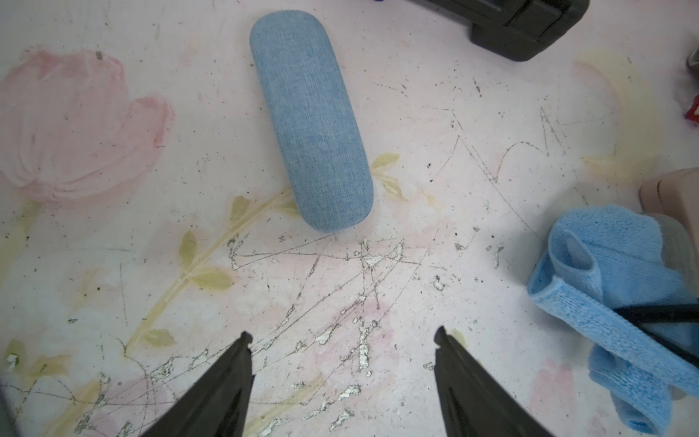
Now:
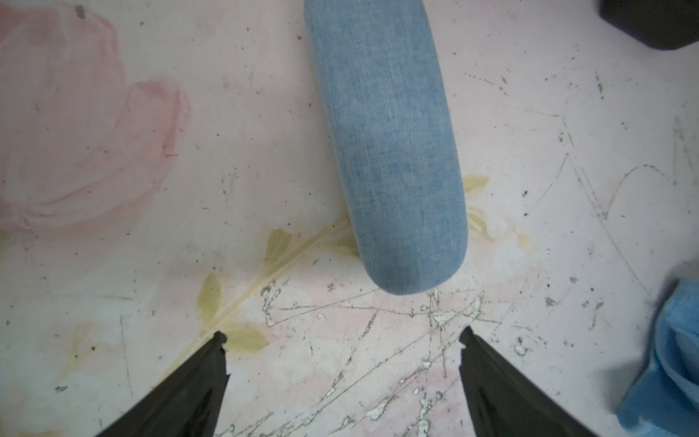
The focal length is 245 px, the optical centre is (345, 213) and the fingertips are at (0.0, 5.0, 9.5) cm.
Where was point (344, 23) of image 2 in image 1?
[274, 51]
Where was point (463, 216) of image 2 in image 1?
[366, 172]
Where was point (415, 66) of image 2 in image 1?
[322, 75]
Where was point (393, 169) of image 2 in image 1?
[311, 140]
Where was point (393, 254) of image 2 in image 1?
[315, 197]
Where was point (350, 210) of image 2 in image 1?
[286, 172]
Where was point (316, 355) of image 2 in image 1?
[272, 292]
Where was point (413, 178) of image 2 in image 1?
[325, 145]
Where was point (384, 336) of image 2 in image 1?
[326, 276]
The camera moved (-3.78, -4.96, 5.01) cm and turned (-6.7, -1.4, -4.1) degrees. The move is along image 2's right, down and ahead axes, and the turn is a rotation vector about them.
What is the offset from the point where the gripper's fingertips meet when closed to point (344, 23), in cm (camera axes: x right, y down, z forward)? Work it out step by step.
Same point in image 1: (274, 51)
Lens distortion: small
With the camera's turn undone = (274, 51) rotated by (6.7, 1.4, 4.1) degrees = (288, 2)
Parallax in x = 288 - 344 = -56 px
Pixels from centre = 288 - 345 = -57 px
Depth = (focal length · move right - pixels from centre · move ahead) / parallax = (245 · (-3.78) - (-57) · 5.01) / (-56) = (-926.1 - (-285.57)) / (-56) = -640.53 / (-56) = 11.4 cm
Right of the camera ≈ 0.0 cm
Down from the camera ≈ -8.3 cm
From the fingertips = (right, down, depth) - fingertips = (0.0, -8.3, 11.4) - (0.0, 5.0, 9.5) = (0.0, -13.3, 1.9) cm
Is that point where the fingertips would close? no
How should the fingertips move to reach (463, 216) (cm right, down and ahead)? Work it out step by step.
Same point in image 1: (366, 172)
Lens distortion: small
With the camera's turn undone = (366, 172) rotated by (6.7, 1.4, 4.1) degrees = (377, 144)
Parallax in x = 377 - 463 = -86 px
Pixels from centre = 377 - 345 = 32 px
Depth = (focal length · move right - pixels from centre · move ahead) / parallax = (245 · (-3.78) - 32 · 5.01) / (-86) = (-926.1 - 160.32) / (-86) = -1086.42 / (-86) = 12.6 cm
Right of the camera = (x - centre x) · depth / focal length = (463 - 345) · 12.6 / 245 = 6.1 cm
Down from the camera = (y - centre y) · depth / focal length = (216 - 213) · 12.6 / 245 = 0.2 cm
From the fingertips = (right, down, depth) - fingertips = (6.1, 0.2, 12.6) - (0.0, 5.0, 9.5) = (6.1, -4.8, 3.1) cm
Is that point where the fingertips would close? no
